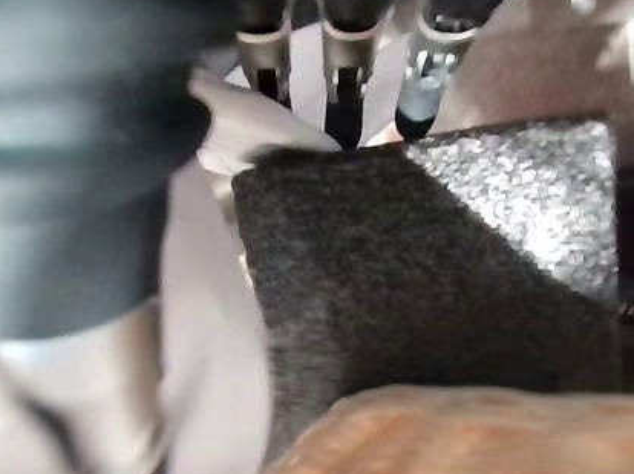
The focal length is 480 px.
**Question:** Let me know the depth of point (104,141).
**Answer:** 2.2 in

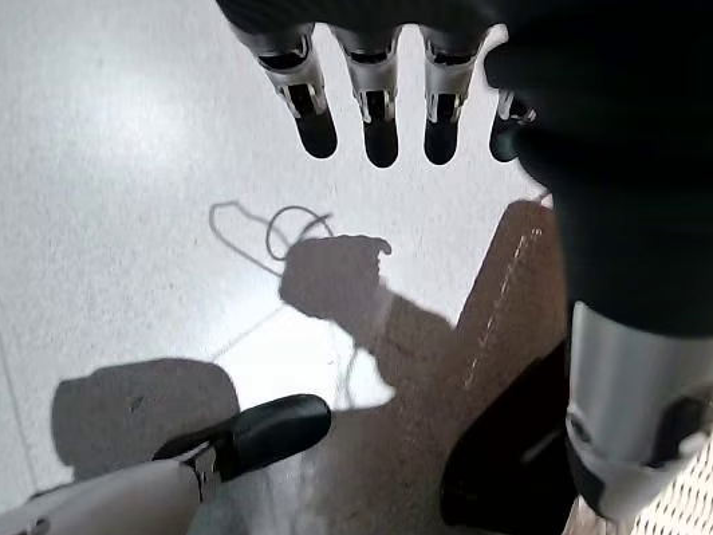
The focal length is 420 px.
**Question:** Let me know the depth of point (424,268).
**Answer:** 21.9 in

